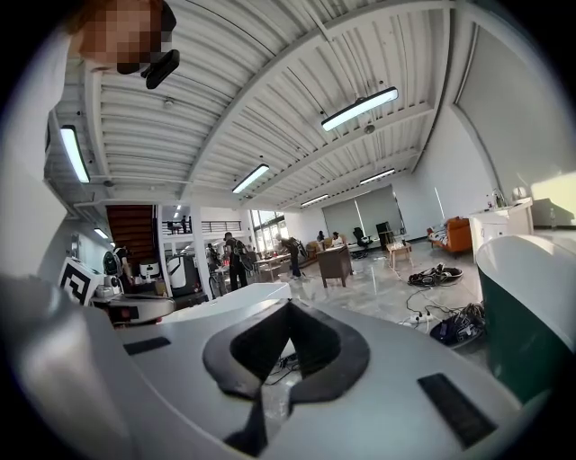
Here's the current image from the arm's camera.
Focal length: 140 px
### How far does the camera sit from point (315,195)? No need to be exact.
I'd say 474 centimeters.

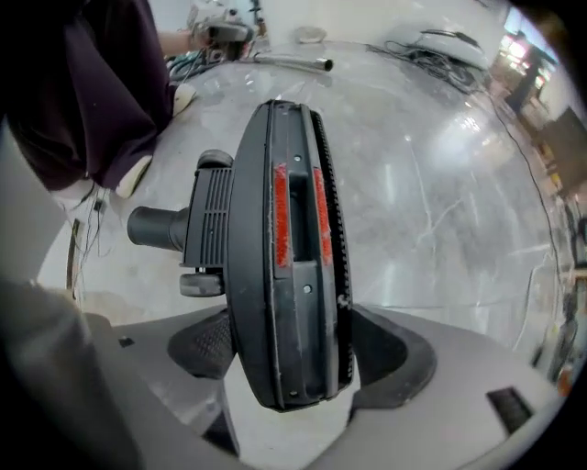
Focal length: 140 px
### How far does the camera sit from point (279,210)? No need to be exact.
I'd say 10 centimeters.

